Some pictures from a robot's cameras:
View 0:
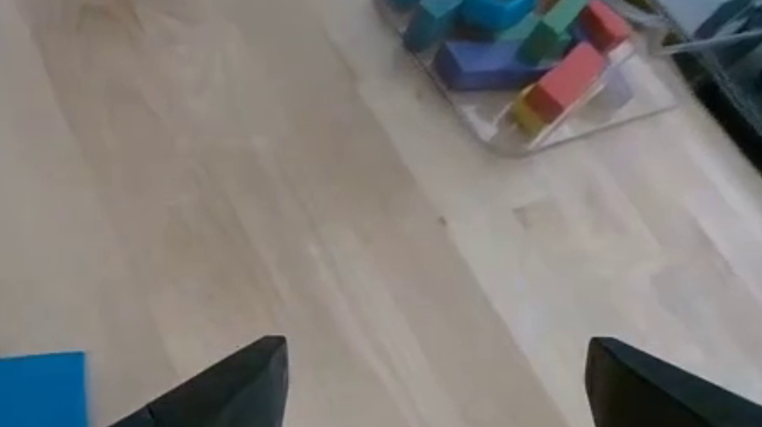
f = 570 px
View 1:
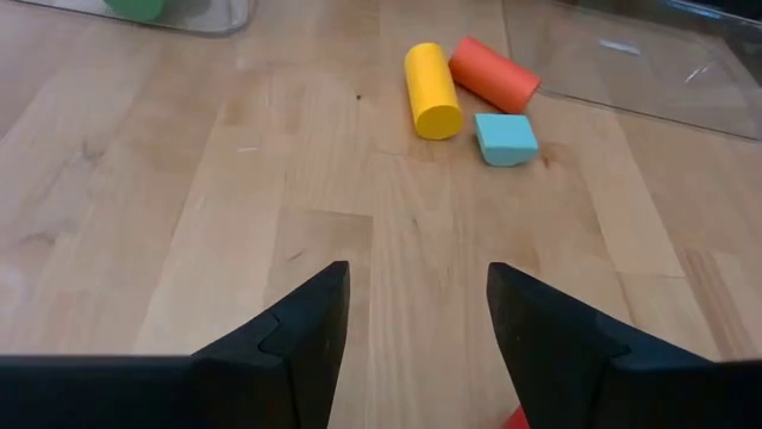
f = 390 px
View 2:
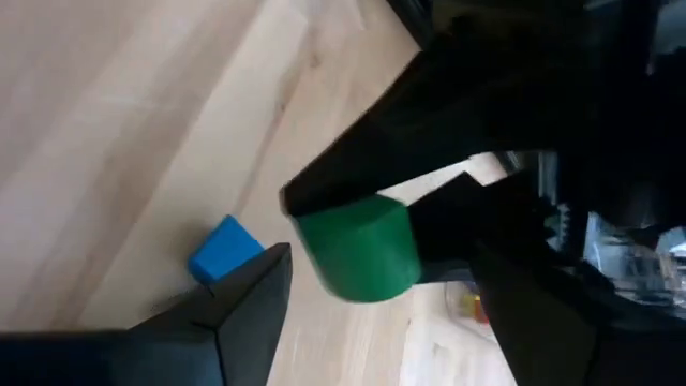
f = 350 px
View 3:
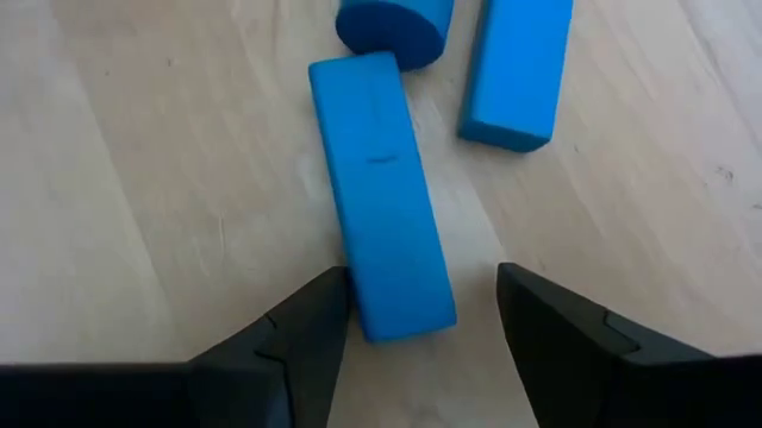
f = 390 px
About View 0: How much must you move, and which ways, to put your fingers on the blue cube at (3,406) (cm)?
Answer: left 11.6 cm, down 3.7 cm, forward 3.5 cm
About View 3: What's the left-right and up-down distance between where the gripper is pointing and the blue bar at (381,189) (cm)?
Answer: left 1.1 cm, up 2.8 cm
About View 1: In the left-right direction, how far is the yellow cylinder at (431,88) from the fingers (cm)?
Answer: right 1.8 cm
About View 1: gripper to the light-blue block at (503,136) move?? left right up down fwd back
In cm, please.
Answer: right 6.2 cm, up 2.2 cm, forward 14.0 cm
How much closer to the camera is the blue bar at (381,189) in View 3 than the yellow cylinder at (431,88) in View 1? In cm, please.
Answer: 13.6 cm
